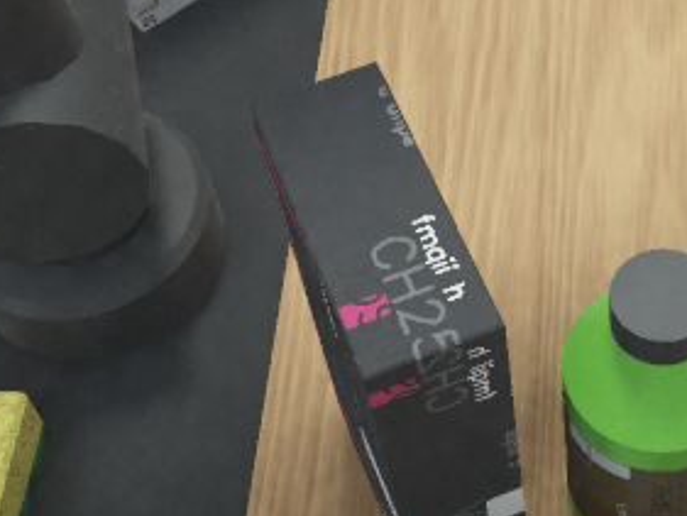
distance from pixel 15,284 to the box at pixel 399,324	0.232 metres
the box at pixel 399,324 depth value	0.375 metres
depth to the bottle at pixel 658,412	0.436 metres
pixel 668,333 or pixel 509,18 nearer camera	pixel 668,333
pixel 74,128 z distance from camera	0.494 metres
